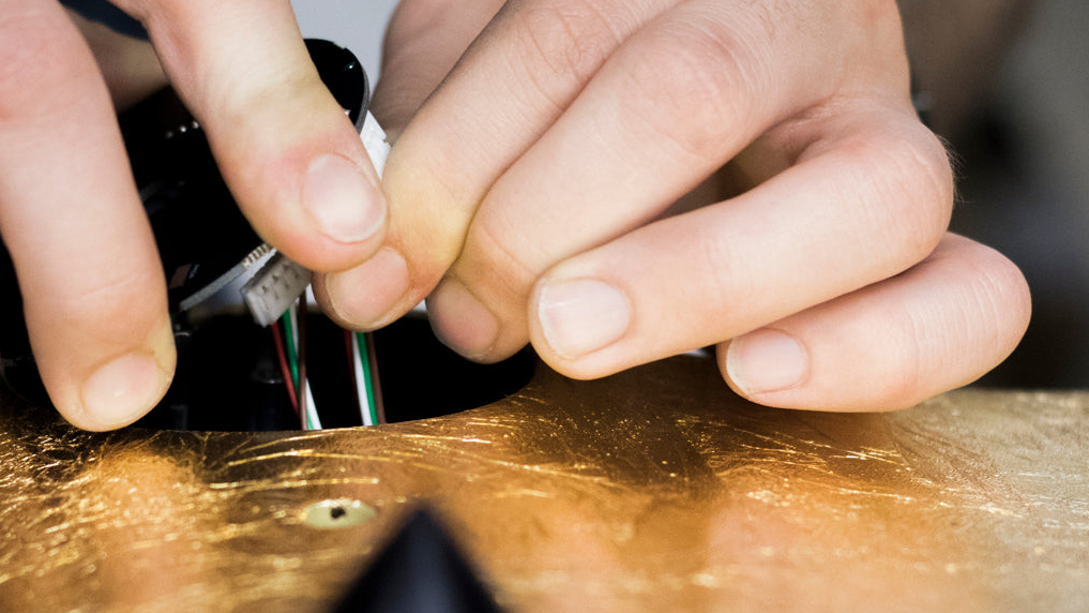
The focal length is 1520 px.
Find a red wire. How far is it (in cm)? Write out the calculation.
Position in the image: (284, 363)
Edge pixels: (273, 322), (297, 414)
Size in the image = √((297 − 273)² + (414 − 322)²) = 95 px
Actual size ≈ 1.6 cm
Distance from the camera = focal length × actual size / size in the image = 1520 × 1.6 / 95 = 25.6 cm
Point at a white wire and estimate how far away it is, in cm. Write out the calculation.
Position in the image: (361, 379)
Edge pixels: (352, 330), (368, 424)
Size in the image = √((368 − 352)² + (424 − 330)²) = 95 px
Actual size ≈ 1.6 cm
Distance from the camera = focal length × actual size / size in the image = 1520 × 1.6 / 95 = 25.6 cm
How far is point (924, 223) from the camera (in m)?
0.232
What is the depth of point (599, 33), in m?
0.234
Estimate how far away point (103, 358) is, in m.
0.221
